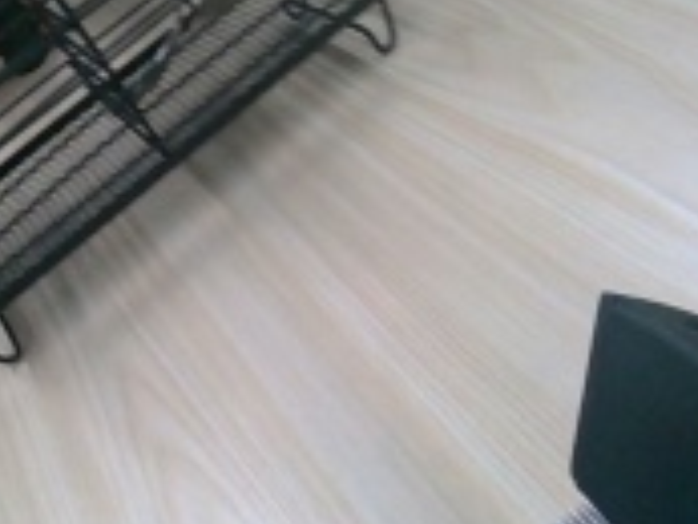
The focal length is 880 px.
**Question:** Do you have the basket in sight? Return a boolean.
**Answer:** true

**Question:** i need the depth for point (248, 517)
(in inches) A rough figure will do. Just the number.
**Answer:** 10

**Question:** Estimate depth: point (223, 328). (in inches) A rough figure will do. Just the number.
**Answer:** 12

